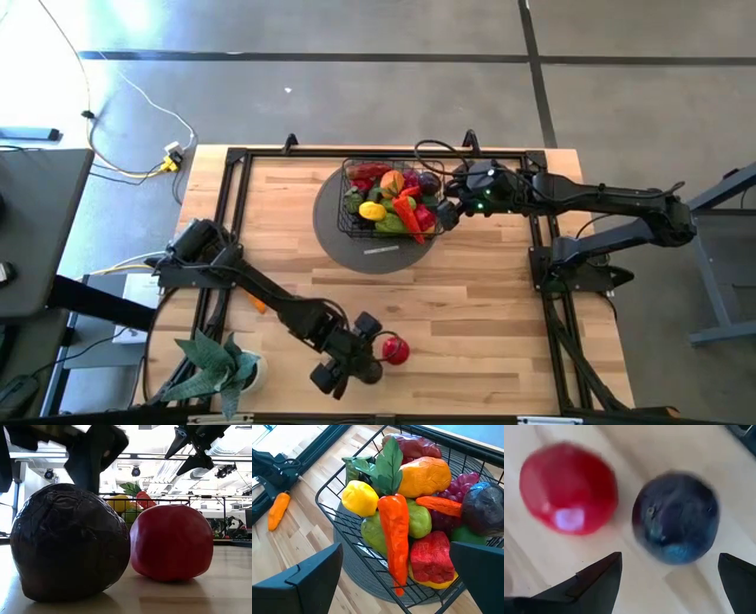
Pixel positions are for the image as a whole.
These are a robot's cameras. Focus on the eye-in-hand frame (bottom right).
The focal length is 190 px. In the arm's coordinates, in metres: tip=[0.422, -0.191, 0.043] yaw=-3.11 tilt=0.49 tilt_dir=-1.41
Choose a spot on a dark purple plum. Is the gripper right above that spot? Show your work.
Dark purple plum: at (674, 516)
Spot straight below the gripper: (674, 561)
Offset right in the picture ≈ 0.000 m
Offset up in the picture ≈ 0.027 m
Picture right, in the arm's axes = (cos(yaw), sin(yaw)) = (cos(-3.11), sin(-3.11)) = (-1.000, -0.032)
Picture up, in the arm's axes = (-sin(yaw), cos(yaw)) = (0.032, -1.000)
Move = offset right · picture right + offset up · picture up = 0.000 · (-1.000, -0.032) + 0.027 · (0.032, -1.000) = (0.001, -0.027) m
Target = tip + move = (0.422, -0.191) + (0.001, -0.027) = (0.423, -0.218) m
Distance to move = √(0.001² + (-0.027)²) = 0.027 m
Lined up (within 0.02 m)? 0.027 ≥ 0.02, so no
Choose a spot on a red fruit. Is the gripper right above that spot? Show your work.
Red fruit: at (567, 488)
Spot straight below the gripper: (674, 561)
Offset right in the picture ≈ -0.066 m
Offset up in the picture ≈ 0.045 m
Picture right, in the arm's axes = (cos(yaw), sin(yaw)) = (cos(-3.11), sin(-3.11)) = (-1.000, -0.032)
Picture up, in the arm's axes = (-sin(yaw), cos(yaw)) = (0.032, -1.000)
Move = offset right · picture right + offset up · picture up = -0.066 · (-1.000, -0.032) + 0.045 · (0.032, -1.000) = (0.067, -0.043) m
Target = tip + move = (0.422, -0.191) + (0.067, -0.043) = (0.489, -0.234) m
Distance to move = √(0.067² + (-0.043)²) = 0.080 m
Lined up (within 0.02 m)? 0.080 ≥ 0.02, so no
